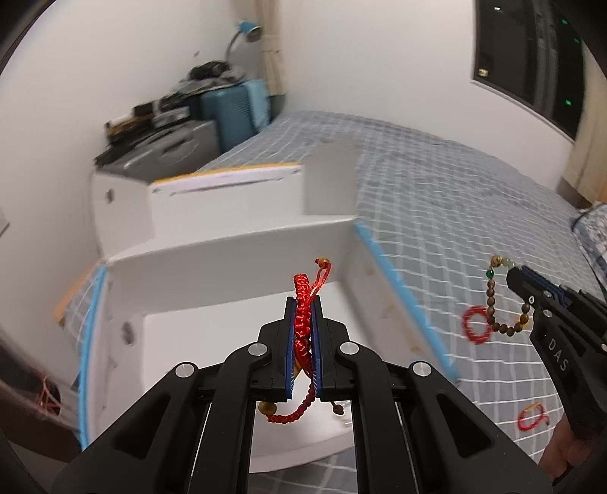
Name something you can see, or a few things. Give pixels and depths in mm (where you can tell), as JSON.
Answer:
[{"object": "white box", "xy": [234, 258], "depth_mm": 280}, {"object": "red braided bracelet", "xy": [304, 319]}]

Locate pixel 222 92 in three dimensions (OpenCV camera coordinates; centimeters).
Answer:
(-31.4, -61.8, 72.8)

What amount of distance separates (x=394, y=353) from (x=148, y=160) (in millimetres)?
750

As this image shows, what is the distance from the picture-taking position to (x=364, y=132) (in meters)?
0.920

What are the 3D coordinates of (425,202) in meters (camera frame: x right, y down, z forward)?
(0.358, -0.137, 0.603)

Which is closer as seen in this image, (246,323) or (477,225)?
(246,323)

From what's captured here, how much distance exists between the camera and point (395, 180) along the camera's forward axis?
68.3 cm

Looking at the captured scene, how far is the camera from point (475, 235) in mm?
498

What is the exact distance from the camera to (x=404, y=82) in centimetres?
82.5

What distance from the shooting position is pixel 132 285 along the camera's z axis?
0.253 meters

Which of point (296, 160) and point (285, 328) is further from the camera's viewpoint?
point (296, 160)

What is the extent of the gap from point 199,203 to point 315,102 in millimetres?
957

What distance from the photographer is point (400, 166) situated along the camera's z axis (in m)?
0.762

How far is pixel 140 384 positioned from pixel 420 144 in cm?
119.8

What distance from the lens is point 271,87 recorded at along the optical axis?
0.931 m

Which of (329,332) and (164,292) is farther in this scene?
(164,292)

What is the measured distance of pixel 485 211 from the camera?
59.9cm

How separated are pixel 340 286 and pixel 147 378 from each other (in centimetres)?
32.4
